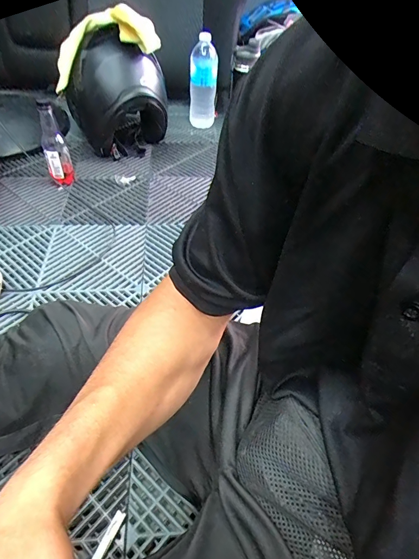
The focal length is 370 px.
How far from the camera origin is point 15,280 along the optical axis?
2.300 feet

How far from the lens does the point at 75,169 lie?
96.1 cm

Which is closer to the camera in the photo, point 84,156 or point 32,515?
point 32,515

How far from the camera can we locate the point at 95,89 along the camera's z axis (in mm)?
904

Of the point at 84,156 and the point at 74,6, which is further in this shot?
the point at 74,6

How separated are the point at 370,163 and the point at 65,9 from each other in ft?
4.29

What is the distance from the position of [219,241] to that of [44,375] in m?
0.28

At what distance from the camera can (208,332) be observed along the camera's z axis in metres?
0.36

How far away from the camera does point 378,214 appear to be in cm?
21.1

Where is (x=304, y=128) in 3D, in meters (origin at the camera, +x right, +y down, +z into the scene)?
(0.061, -0.098, 0.240)

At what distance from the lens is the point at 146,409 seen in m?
0.29

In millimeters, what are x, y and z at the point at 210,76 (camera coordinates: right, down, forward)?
(2, -585, 1071)

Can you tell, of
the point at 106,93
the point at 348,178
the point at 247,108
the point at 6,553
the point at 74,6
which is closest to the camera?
the point at 6,553

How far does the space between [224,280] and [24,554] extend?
0.719 ft

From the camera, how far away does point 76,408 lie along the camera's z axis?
260 mm

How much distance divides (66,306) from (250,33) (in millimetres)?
1252

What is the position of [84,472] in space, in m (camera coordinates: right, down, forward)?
(-0.077, 0.120, 0.230)

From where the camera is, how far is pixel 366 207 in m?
0.22

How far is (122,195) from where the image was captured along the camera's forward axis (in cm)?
91.1

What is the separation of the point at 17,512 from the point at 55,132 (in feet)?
2.71

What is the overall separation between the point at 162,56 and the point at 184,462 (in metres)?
1.10

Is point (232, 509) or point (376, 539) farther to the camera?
point (232, 509)

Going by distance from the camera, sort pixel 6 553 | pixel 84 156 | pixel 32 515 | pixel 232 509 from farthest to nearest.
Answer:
pixel 84 156 > pixel 232 509 > pixel 32 515 > pixel 6 553
